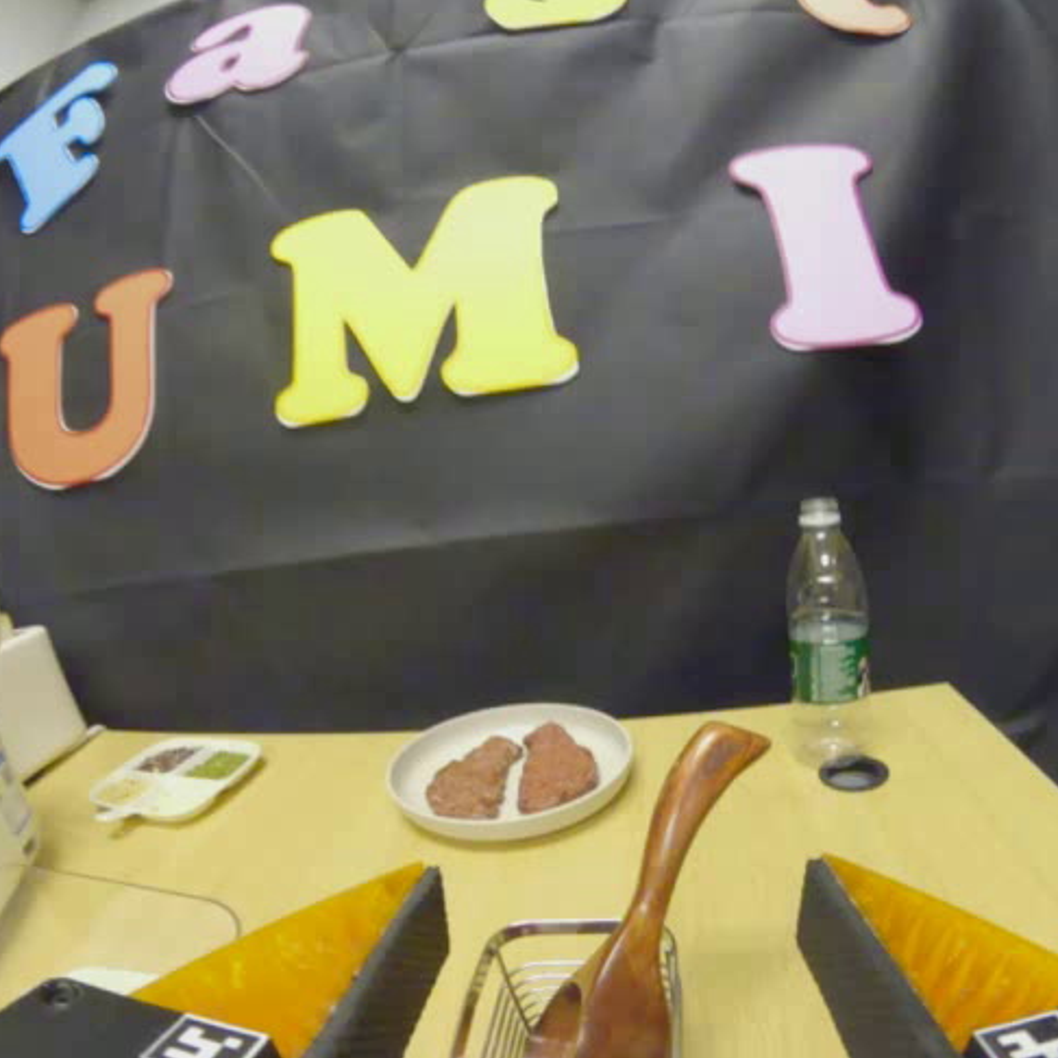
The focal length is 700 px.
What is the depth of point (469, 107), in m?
0.64
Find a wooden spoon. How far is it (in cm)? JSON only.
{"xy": [597, 1048], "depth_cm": 19.8}
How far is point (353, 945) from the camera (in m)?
0.11
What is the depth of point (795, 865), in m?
0.41
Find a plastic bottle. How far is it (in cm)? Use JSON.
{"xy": [830, 612], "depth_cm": 52.1}
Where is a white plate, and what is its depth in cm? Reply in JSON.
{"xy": [510, 721], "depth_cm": 65.1}
